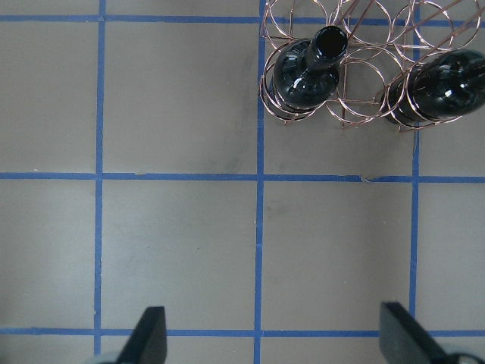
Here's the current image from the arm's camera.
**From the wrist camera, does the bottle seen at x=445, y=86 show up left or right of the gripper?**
right

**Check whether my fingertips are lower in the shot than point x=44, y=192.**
yes

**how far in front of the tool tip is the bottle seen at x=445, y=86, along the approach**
about 22.4 cm

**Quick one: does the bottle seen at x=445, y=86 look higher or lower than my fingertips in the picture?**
higher

